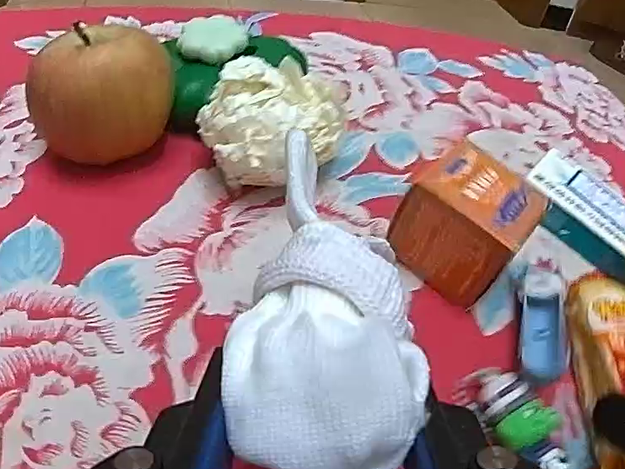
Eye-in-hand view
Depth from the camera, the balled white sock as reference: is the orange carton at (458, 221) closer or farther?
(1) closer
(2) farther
2
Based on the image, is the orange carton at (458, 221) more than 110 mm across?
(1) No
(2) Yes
1
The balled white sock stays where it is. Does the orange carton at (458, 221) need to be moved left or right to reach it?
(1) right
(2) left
2
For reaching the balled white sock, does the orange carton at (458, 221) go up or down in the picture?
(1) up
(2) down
2
